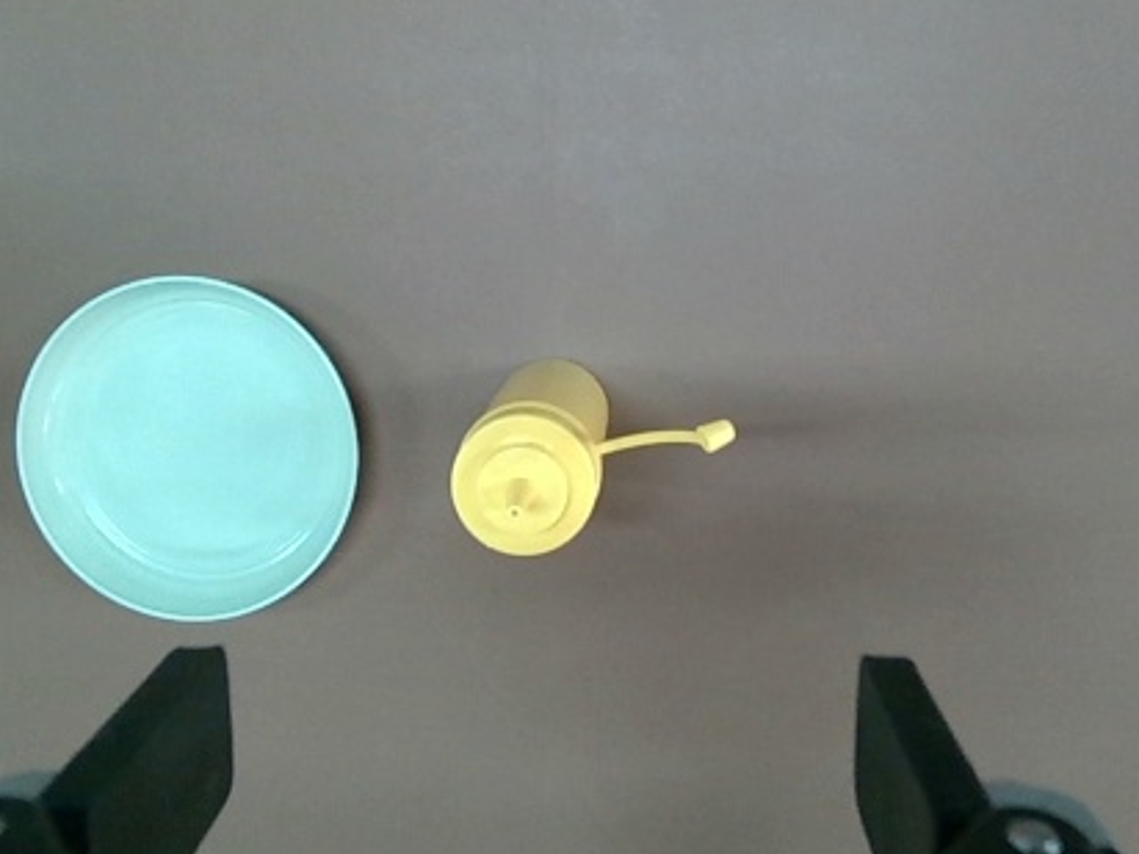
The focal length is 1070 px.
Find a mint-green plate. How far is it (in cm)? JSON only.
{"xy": [183, 438], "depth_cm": 62.0}
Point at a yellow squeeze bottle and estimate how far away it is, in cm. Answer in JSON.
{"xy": [526, 473], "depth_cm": 43.8}
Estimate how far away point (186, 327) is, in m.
0.613
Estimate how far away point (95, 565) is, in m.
0.617
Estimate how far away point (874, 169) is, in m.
0.591
